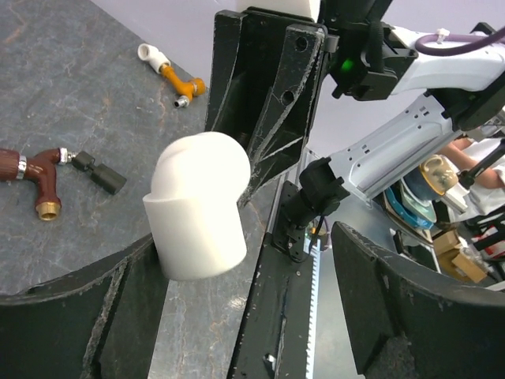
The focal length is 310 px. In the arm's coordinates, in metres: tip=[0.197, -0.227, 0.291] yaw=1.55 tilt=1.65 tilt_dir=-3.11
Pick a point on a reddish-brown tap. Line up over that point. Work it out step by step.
Reddish-brown tap: at (37, 169)
Where the gripper would land: (113, 371)
Offset right in the image ≈ -0.161 m
Offset up in the image ≈ 0.193 m
Image right, in the arm's axes = (cos(yaw), sin(yaw)) = (cos(1.55), sin(1.55)) = (0.021, 1.000)
Image up, in the arm's axes = (-sin(yaw), cos(yaw)) = (-1.000, 0.021)
Move = offset right × image right + offset up × image up = -0.161 × (0.021, 1.000) + 0.193 × (-1.000, 0.021) = (-0.196, -0.157) m
Goal = tip + move = (0.197, -0.227) + (-0.196, -0.157) = (0.001, -0.384) m
Distance to move = √((-0.196)² + (-0.157)²) = 0.251 m
Already lined up (within 0.02 m)? 0.251 ≥ 0.02, so no
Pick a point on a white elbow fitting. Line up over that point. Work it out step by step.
White elbow fitting: at (202, 171)
Where the gripper would land: (113, 371)
Offset right in the image ≈ -0.040 m (measured parallel to the ground, though from here the point appears right of the landing spot)
Offset up in the image ≈ -0.013 m (measured parallel to the ground, though from here the point appears above the landing spot)
Image right, in the arm's axes = (cos(yaw), sin(yaw)) = (cos(1.55), sin(1.55)) = (0.021, 1.000)
Image up, in the arm's axes = (-sin(yaw), cos(yaw)) = (-1.000, 0.021)
Move = offset right × image right + offset up × image up = -0.040 × (0.021, 1.000) + (-0.013) × (-1.000, 0.021) = (0.012, -0.040) m
Goal = tip + move = (0.197, -0.227) + (0.012, -0.040) = (0.209, -0.267) m
Distance to move = √(0.012² + (-0.040)²) = 0.042 m
Already lined up (within 0.02 m)? 0.042 ≥ 0.02, so no
